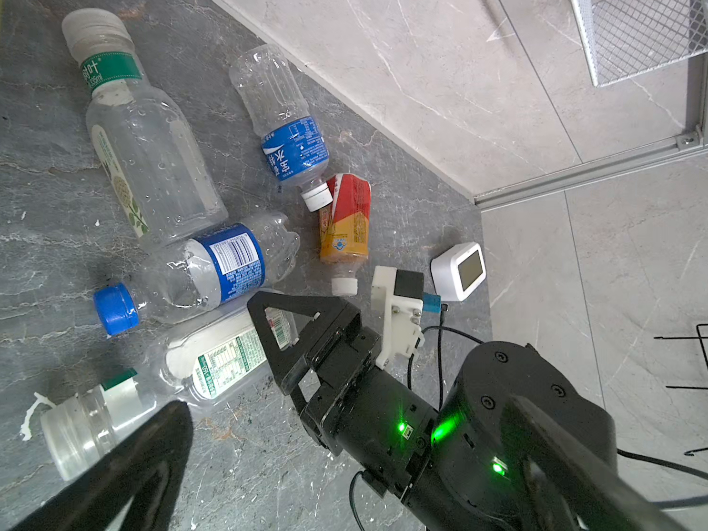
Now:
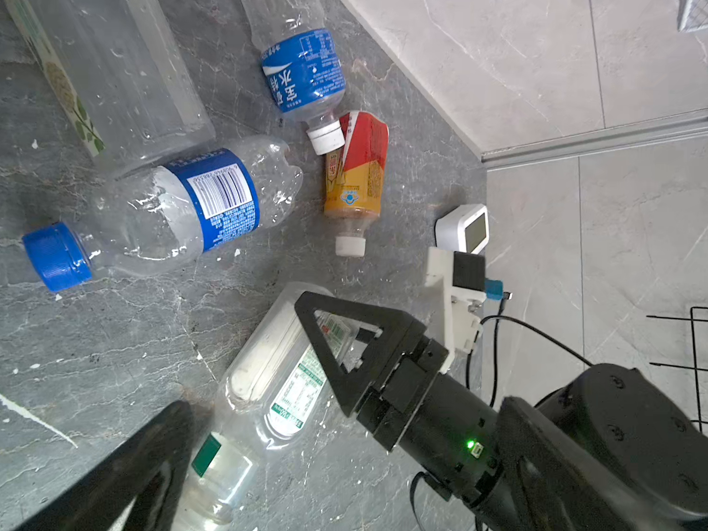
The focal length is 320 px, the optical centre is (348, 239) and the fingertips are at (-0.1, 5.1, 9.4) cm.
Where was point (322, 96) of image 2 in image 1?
[310, 166]
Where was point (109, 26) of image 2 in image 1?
[156, 147]
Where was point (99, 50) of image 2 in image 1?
[150, 166]
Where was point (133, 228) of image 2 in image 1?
[168, 284]
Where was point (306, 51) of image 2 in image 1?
[294, 134]
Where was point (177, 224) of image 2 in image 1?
[201, 278]
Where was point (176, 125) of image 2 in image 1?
[199, 211]
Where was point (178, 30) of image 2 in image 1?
[198, 130]
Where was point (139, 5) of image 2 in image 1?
[178, 134]
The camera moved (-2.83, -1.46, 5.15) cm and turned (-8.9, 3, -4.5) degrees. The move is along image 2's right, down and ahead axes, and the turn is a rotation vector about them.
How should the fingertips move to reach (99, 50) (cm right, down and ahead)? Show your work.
Same point in image 1: (150, 166)
Lens distortion: small, but non-square pixels can throw off triangulation
Estimated depth ≈ 15.2 cm
Right of the camera ≈ -11.9 cm
Down from the camera ≈ -8.4 cm
Offset = (right, down, depth) - fingertips = (-11.9, -8.4, 15.2) - (-0.1, 5.1, 9.4) = (-11.8, -13.5, 5.8) cm
Between the fingers? no
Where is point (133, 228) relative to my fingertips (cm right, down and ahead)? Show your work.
Same point in image 1: (168, 284)
Lens distortion: small, but non-square pixels can throw off triangulation
Estimated depth ≈ 16.8 cm
Right of the camera = (x - centre x) * depth / focal length = (133 - 348) * 16.8 / 320 = -11.3 cm
Down from the camera = (y - centre y) * depth / focal length = (228 - 239) * 16.8 / 320 = -0.6 cm
Offset = (right, down, depth) - fingertips = (-11.3, -0.6, 16.8) - (-0.1, 5.1, 9.4) = (-11.2, -5.7, 7.4) cm
Between the fingers? no
